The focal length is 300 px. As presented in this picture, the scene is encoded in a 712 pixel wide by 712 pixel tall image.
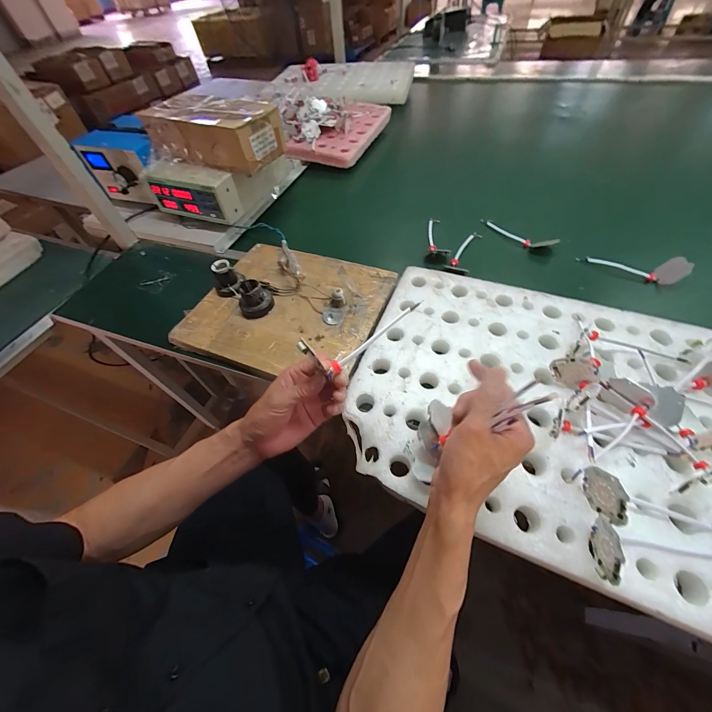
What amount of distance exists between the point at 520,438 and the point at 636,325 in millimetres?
332

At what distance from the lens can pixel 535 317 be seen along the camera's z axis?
1.512ft

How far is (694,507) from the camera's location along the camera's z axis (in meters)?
0.309

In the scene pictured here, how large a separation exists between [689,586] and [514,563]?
702 mm

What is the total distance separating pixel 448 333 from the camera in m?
0.460

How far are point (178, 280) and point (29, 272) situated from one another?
349mm

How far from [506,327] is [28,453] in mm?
1710

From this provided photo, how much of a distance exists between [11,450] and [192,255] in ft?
3.996

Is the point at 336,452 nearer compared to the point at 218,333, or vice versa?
the point at 218,333

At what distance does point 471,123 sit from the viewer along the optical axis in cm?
148.7

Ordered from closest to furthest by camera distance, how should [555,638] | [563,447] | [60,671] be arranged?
[60,671]
[563,447]
[555,638]

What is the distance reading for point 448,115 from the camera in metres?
1.481

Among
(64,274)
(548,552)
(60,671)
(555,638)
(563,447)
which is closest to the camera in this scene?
(60,671)

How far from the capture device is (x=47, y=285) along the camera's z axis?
69.4cm

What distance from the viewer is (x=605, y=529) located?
0.937 ft

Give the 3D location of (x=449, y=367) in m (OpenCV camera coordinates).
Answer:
(0.132, 0.016, 0.429)

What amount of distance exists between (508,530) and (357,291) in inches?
16.15

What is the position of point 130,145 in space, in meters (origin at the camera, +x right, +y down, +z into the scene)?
(-0.490, -0.458, 0.657)

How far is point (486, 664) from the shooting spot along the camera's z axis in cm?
76.6

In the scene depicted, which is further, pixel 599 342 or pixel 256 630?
pixel 599 342

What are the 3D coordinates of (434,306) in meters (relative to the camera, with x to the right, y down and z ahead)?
(0.128, -0.080, 0.492)

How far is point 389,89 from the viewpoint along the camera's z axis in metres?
1.104
